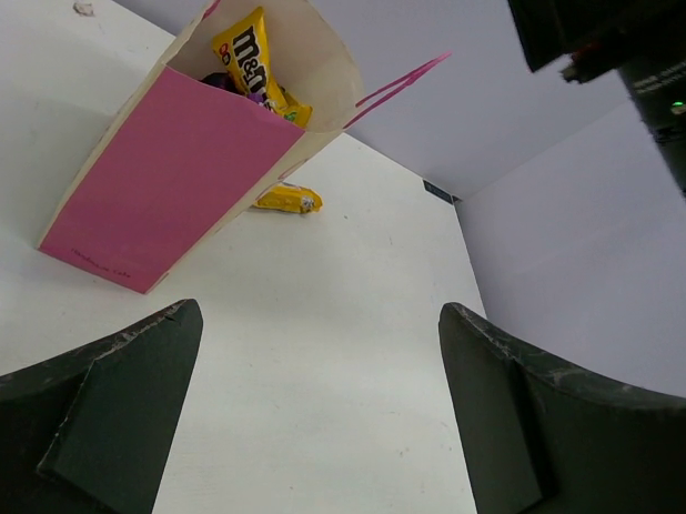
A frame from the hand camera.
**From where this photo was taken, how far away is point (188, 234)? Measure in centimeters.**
Somewhere near 38.0 cm.

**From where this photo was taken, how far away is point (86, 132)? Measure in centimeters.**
Somewhere near 48.9 cm.

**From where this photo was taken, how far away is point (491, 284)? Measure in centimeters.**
Somewhere near 101.0 cm.

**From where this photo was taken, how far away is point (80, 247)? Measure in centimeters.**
Somewhere near 39.2 cm.

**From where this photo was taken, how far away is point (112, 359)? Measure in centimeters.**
Somewhere near 9.1 cm.

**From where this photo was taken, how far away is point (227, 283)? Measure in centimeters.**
Somewhere near 52.9 cm.

